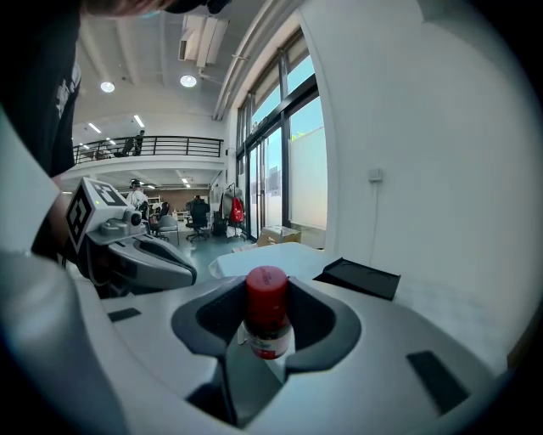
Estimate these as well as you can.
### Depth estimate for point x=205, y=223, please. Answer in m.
3.610 m

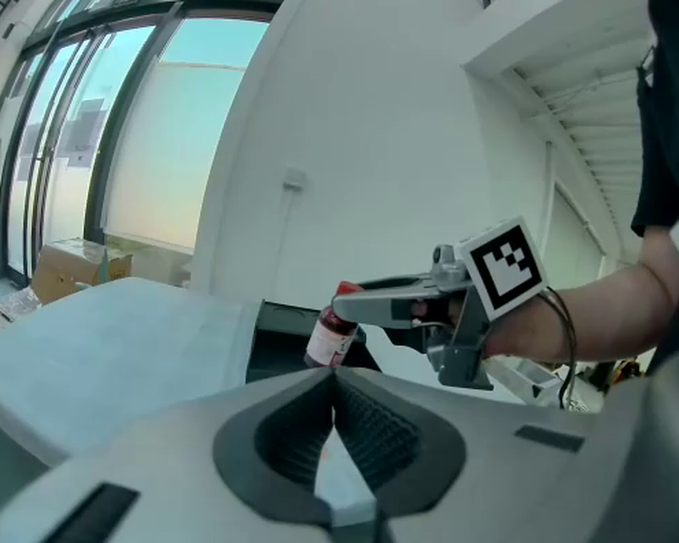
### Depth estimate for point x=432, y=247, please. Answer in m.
1.090 m

